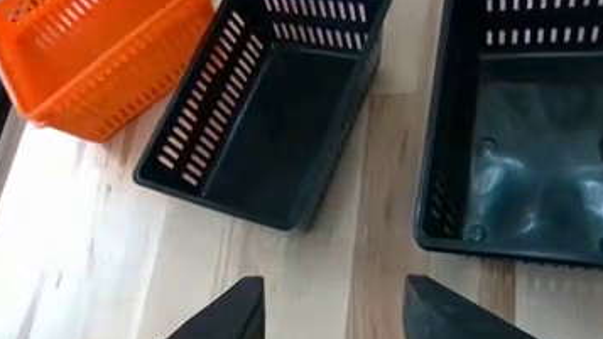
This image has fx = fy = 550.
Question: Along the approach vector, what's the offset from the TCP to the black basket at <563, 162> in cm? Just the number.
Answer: 19.0

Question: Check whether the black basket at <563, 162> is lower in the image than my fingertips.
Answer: no

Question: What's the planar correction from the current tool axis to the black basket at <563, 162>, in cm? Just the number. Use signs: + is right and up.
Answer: 13.6, -2.2

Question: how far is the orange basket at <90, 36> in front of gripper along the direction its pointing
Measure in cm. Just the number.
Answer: 38.7

